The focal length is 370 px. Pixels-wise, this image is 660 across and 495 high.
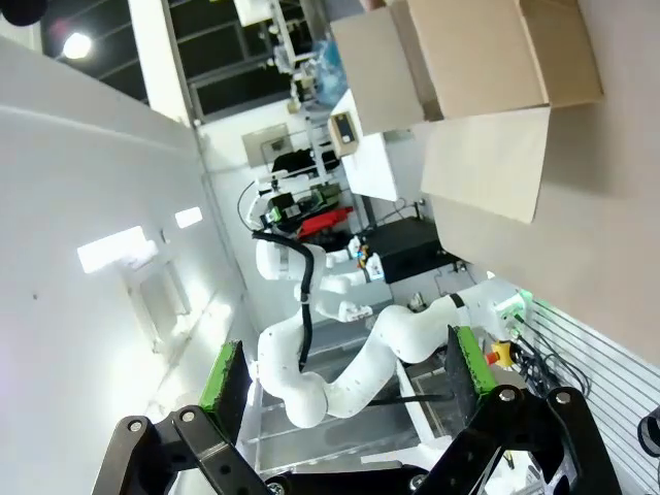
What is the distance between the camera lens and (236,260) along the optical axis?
5.906 m

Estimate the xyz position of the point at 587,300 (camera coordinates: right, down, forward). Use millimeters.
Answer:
(401, 71, 489)

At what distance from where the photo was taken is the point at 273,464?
11.893 ft

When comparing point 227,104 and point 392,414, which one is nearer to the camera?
point 392,414

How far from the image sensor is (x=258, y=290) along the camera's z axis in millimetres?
6072

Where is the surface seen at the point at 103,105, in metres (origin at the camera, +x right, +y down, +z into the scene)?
(-2.008, -1.327, 2.737)

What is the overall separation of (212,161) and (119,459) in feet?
19.430

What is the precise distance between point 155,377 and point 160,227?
1.560 metres

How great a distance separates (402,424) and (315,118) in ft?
14.048

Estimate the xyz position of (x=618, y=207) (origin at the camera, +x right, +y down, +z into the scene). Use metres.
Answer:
(0.367, -0.061, 0.379)

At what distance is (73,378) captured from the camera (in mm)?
1611

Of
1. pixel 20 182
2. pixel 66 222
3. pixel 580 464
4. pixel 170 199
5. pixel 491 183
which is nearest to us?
pixel 580 464

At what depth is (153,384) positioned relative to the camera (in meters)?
2.369

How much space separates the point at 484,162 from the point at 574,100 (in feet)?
0.537

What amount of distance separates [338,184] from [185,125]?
2524mm

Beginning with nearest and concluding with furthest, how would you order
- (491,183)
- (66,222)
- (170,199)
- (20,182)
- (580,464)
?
(580,464)
(491,183)
(20,182)
(66,222)
(170,199)

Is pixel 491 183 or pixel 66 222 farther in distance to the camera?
pixel 66 222

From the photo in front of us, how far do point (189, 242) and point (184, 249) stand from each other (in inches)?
7.41

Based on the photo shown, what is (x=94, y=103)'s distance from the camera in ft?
8.447

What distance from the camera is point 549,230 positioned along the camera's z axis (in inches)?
21.74

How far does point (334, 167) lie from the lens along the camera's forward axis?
5702 millimetres

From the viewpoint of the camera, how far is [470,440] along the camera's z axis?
3.13 inches
